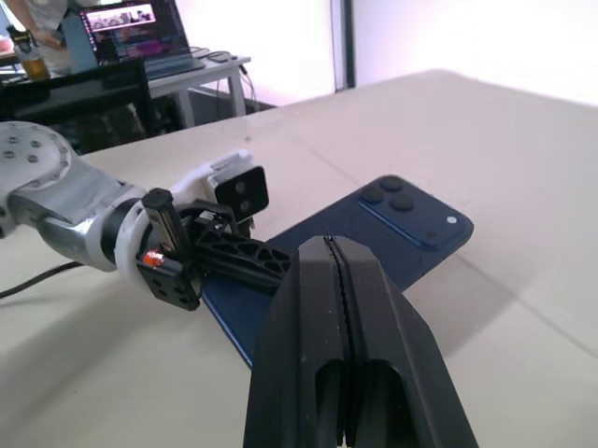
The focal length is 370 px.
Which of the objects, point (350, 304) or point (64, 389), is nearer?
point (350, 304)

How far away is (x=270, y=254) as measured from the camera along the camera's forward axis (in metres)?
0.193

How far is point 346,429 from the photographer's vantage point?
6.4 cm

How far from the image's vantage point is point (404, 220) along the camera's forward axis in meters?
0.216

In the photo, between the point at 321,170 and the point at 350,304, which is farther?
the point at 321,170

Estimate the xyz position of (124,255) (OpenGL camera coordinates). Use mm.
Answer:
(-92, -17, -200)

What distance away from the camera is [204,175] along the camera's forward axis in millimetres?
227

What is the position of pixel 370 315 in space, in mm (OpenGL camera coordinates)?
(13, -16, -64)

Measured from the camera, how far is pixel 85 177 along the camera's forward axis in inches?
9.29

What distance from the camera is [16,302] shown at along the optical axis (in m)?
0.310

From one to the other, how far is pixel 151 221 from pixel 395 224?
133mm

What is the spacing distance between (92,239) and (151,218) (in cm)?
6.3

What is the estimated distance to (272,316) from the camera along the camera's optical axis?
7.0 centimetres

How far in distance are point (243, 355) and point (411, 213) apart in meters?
0.128

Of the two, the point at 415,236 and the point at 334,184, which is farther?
the point at 334,184

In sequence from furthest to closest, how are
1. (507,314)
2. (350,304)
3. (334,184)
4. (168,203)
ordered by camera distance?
(334,184)
(507,314)
(168,203)
(350,304)

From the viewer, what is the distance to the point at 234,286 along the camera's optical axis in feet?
0.636

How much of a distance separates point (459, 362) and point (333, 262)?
7.47 inches

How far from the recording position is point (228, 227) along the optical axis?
0.702 ft

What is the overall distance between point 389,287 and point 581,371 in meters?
0.215

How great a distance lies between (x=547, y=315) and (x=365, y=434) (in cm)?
24.2

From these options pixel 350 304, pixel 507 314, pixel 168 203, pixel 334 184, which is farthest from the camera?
pixel 334 184

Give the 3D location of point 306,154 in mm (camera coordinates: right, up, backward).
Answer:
(16, 95, -504)
